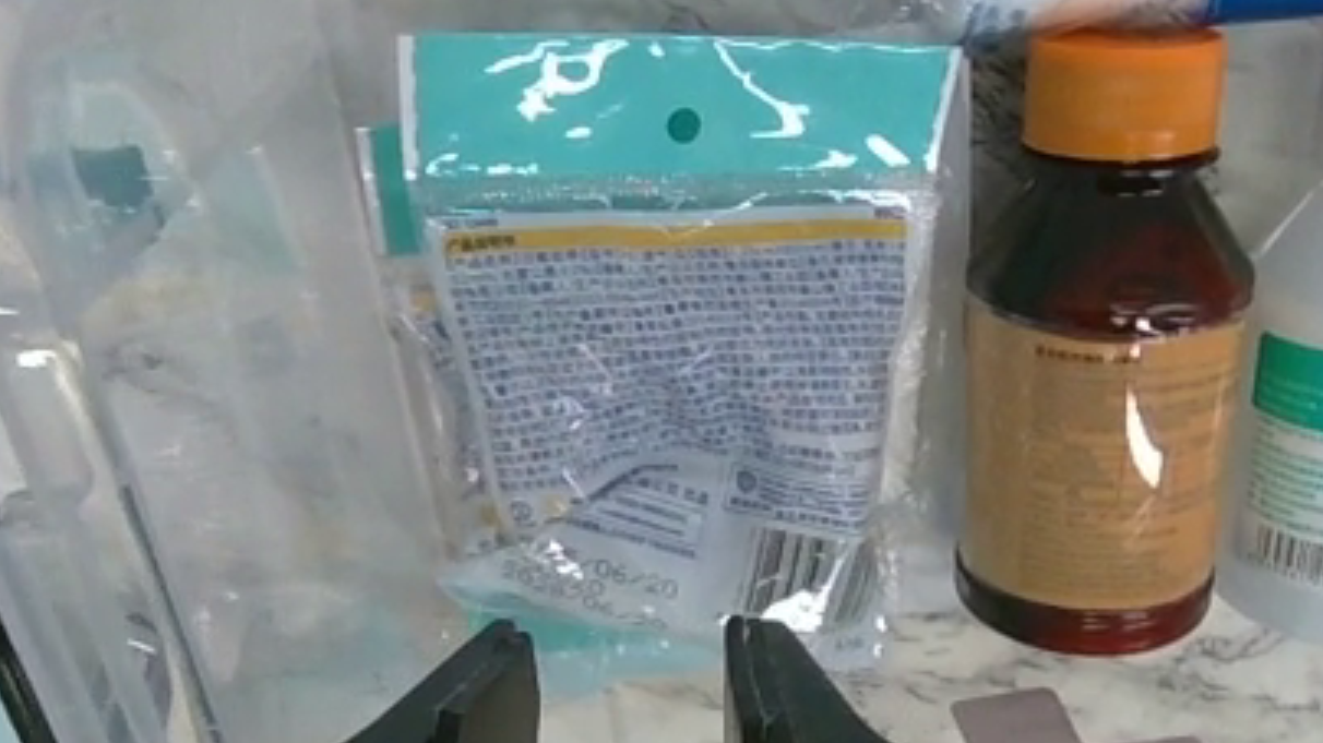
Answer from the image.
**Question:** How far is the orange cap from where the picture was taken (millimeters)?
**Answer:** Looks like 187 millimetres.

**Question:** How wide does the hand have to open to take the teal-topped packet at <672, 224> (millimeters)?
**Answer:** roughly 77 millimetres

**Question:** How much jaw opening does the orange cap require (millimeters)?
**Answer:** 18 millimetres or so.

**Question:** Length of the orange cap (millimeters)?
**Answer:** close to 27 millimetres

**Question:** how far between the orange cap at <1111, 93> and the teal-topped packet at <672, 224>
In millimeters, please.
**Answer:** ~67 millimetres

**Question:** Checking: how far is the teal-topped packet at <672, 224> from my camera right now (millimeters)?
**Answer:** Somewhere near 186 millimetres.

